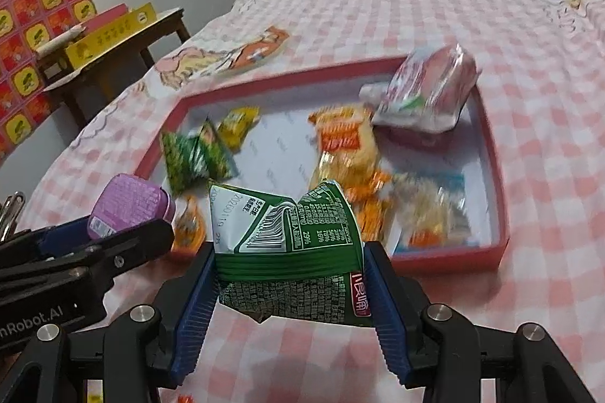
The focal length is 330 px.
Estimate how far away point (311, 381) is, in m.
0.14
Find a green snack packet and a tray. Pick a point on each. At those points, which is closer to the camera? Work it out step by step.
Green snack packet: at (287, 257), depth ≈ 10.1 cm
Tray: at (275, 159), depth ≈ 27.0 cm
Compare the depths: 10.1 < 27.0
Closer: green snack packet
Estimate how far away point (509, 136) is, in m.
0.20
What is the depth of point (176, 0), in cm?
184.3
